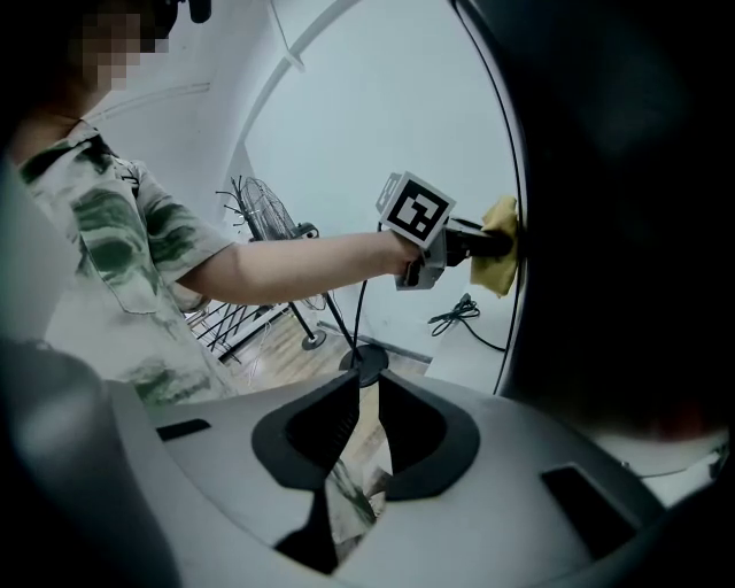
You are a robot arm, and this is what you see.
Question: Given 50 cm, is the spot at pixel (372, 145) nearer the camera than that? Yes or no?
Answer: no

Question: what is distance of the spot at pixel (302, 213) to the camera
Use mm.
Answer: 1058 mm

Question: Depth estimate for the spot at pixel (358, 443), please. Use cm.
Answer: 81.5 cm

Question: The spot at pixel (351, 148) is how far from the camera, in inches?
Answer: 25.4 in

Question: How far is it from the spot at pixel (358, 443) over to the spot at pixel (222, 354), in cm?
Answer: 221.0 cm

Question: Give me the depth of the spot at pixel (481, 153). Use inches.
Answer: 16.5 in

